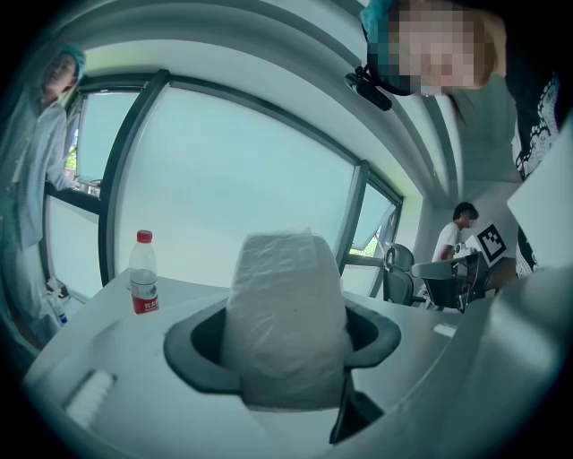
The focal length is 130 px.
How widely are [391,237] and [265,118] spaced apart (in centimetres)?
185.4

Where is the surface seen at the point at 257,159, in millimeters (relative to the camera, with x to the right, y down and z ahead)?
(-181, -436, 787)

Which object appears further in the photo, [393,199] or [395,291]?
[393,199]

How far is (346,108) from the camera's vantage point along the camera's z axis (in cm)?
57.6

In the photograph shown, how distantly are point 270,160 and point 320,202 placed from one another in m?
0.490

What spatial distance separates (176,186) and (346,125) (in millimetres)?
1104

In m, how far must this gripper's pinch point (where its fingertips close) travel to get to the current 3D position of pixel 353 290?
1.640

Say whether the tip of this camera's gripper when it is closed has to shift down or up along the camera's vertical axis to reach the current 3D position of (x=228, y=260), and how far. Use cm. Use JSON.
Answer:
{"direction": "down", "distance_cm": 15.1}

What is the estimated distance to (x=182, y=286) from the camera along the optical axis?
386mm

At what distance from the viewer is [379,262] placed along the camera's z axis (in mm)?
1417

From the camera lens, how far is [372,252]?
1633mm

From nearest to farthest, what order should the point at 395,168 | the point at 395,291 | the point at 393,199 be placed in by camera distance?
1. the point at 395,291
2. the point at 395,168
3. the point at 393,199

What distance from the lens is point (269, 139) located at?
79.3 cm

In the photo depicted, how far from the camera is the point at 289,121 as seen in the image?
2.532ft

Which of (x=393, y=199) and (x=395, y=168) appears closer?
(x=395, y=168)

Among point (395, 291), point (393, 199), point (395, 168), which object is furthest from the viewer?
point (393, 199)

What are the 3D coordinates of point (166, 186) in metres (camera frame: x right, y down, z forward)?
(-0.672, -0.234, 0.599)

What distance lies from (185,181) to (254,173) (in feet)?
1.348

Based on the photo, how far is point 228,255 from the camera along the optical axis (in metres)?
0.808

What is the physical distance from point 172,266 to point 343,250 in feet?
4.088

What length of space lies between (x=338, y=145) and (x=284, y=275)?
117.4 cm

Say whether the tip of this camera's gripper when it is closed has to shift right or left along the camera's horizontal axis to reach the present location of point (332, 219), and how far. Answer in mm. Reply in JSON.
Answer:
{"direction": "right", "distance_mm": 384}

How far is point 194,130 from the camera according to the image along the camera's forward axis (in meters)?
0.602

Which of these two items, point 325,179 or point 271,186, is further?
point 325,179

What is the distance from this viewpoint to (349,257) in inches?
44.72

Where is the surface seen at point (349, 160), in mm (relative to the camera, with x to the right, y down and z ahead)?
(555, -592, 1050)

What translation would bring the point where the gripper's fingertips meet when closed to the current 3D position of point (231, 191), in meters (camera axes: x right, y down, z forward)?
(-0.334, -0.274, 0.647)
